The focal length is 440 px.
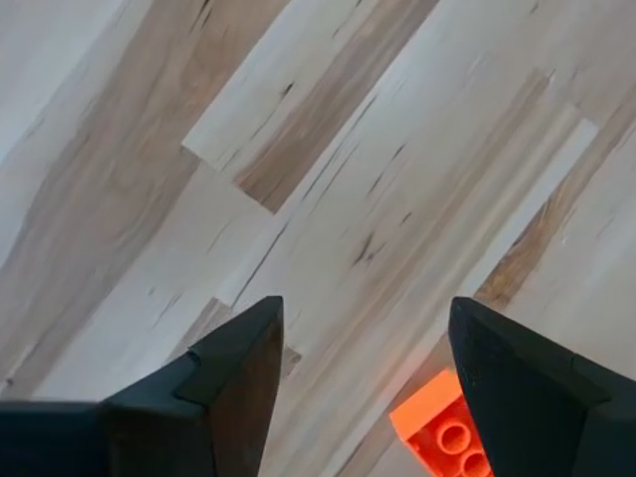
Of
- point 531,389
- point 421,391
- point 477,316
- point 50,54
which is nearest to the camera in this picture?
point 531,389

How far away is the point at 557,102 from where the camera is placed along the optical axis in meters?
0.180

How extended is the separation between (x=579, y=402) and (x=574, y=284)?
15.2cm

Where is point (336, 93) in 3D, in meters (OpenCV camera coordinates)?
(0.007, -0.056, 0.170)

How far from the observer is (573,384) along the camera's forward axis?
64mm

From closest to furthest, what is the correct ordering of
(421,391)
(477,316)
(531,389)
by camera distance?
(531,389) < (477,316) < (421,391)

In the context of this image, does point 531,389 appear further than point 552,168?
No

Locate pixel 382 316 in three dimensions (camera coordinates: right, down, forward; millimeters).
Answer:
(27, 33, 182)

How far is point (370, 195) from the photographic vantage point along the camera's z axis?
17.6 centimetres

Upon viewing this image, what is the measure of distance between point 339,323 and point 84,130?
0.397 ft

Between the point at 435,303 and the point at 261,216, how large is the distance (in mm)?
81

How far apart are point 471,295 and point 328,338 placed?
64 mm

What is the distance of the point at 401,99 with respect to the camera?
0.567 ft

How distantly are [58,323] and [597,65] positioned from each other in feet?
0.790

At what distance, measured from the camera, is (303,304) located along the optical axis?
0.178 metres

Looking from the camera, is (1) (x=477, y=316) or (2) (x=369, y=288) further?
(2) (x=369, y=288)

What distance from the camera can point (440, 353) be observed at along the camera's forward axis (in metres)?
0.187

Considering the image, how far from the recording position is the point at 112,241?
0.547 feet

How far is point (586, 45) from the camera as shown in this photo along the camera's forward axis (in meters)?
0.178

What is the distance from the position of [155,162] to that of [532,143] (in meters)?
0.152

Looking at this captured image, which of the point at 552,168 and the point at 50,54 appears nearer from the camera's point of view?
the point at 50,54

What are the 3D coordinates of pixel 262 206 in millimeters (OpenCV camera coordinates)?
(-21, -13, 172)

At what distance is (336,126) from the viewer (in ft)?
0.562
